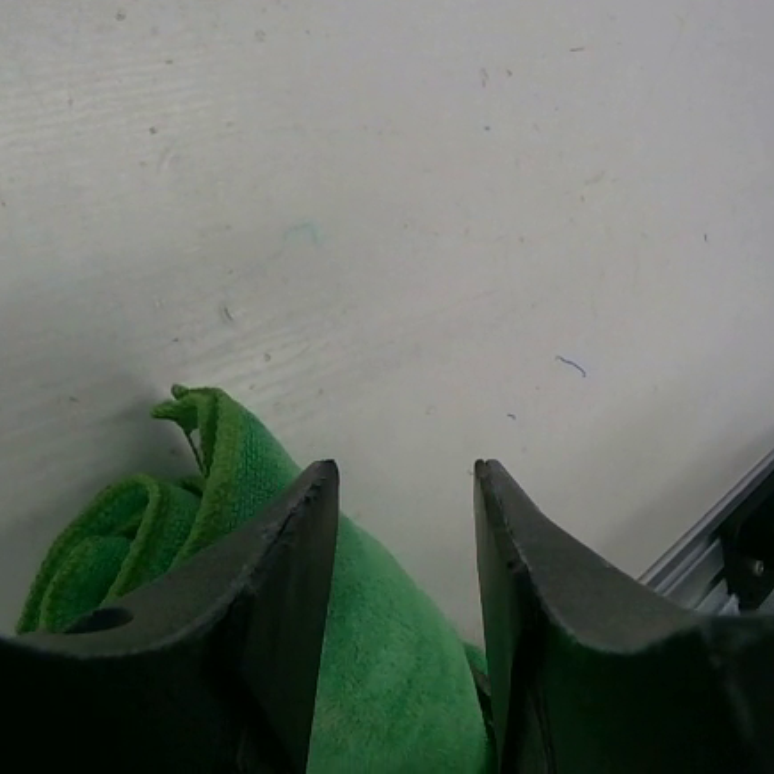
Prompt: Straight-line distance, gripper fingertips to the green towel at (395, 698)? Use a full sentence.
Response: The green towel at (395, 698) lies roughly 75 mm from the fingertips.

